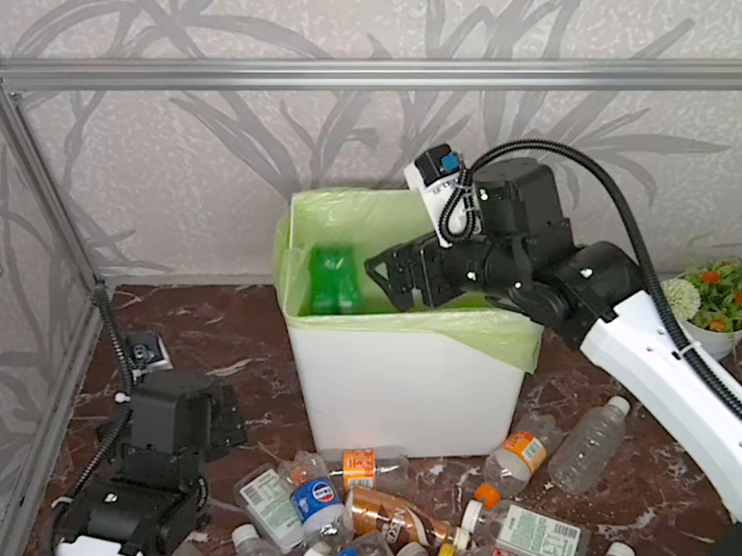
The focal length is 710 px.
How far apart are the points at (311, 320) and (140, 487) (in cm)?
26.5
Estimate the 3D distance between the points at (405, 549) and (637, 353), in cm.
46.3
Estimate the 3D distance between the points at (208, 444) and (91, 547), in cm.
21.4
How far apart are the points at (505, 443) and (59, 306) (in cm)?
78.2
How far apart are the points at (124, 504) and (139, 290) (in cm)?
77.9
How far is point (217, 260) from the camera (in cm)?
124.8
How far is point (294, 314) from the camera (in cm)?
77.3
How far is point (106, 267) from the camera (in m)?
1.258
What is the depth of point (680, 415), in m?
0.540
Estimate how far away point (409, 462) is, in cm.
98.3
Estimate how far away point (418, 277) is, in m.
0.700
